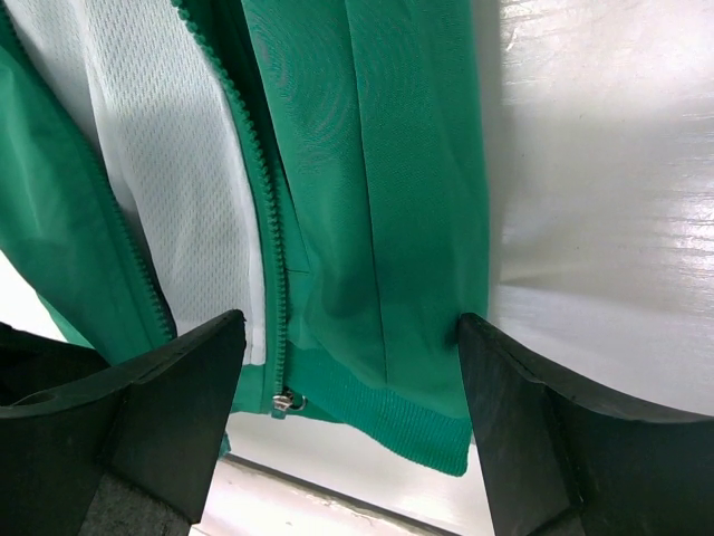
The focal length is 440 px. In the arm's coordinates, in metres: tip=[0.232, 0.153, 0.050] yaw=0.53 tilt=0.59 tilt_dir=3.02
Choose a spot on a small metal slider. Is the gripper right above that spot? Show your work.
Small metal slider: pixel (286, 400)
Spot straight below the gripper: (365, 303)
Gap right in the picture: about -0.051 m
Gap up in the picture: about -0.083 m
Picture right, in the arm's axes = (cos(yaw), sin(yaw)) = (cos(0.53), sin(0.53)) = (0.863, 0.506)
Picture up, in the arm's axes = (-sin(yaw), cos(yaw)) = (-0.506, 0.863)
Move = gap right * picture right + gap up * picture up = -0.051 * (0.863, 0.506) + (-0.083) * (-0.506, 0.863) = (-0.002, -0.097) m
Goal = tip + move = (0.232, 0.153) + (-0.002, -0.097) = (0.230, 0.056) m
Length of the move = sqrt((-0.002)^2 + (-0.097)^2) = 0.097 m
Lined up (within 0.02 m)? 0.097 >= 0.02, so no
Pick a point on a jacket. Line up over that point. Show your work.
Jacket: pixel (368, 168)
Spot straight below the gripper: (365, 303)
Gap right in the picture: about 0.001 m
Gap up in the picture: about 0.049 m
Picture right, in the arm's axes = (cos(yaw), sin(yaw)) = (cos(0.53), sin(0.53)) = (0.863, 0.506)
Picture up, in the arm's axes = (-sin(yaw), cos(yaw)) = (-0.506, 0.863)
Move = gap right * picture right + gap up * picture up = 0.001 * (0.863, 0.506) + 0.049 * (-0.506, 0.863) = (-0.024, 0.043) m
Goal = tip + move = (0.232, 0.153) + (-0.024, 0.043) = (0.208, 0.196) m
Length of the move = sqrt((-0.024)^2 + 0.043^2) = 0.049 m
Lined up before the move (within 0.02 m)? 0.049 >= 0.02, so no
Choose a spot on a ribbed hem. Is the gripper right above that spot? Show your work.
Ribbed hem: pixel (391, 422)
Spot straight below the gripper: (365, 303)
Gap right in the picture: about 0.009 m
Gap up in the picture: about -0.066 m
Picture right, in the arm's axes = (cos(yaw), sin(yaw)) = (cos(0.53), sin(0.53)) = (0.863, 0.506)
Picture up, in the arm's axes = (-sin(yaw), cos(yaw)) = (-0.506, 0.863)
Move = gap right * picture right + gap up * picture up = 0.009 * (0.863, 0.506) + (-0.066) * (-0.506, 0.863) = (0.041, -0.052) m
Goal = tip + move = (0.232, 0.153) + (0.041, -0.052) = (0.273, 0.101) m
Length of the move = sqrt(0.041^2 + (-0.052)^2) = 0.066 m
Lined up (within 0.02 m)? 0.066 >= 0.02, so no
